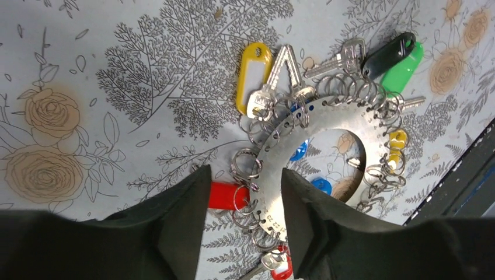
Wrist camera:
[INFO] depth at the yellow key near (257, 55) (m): 0.17
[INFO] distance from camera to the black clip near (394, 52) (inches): 8
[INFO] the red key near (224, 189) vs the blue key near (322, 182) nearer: red key
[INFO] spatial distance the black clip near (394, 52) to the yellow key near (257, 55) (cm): 11
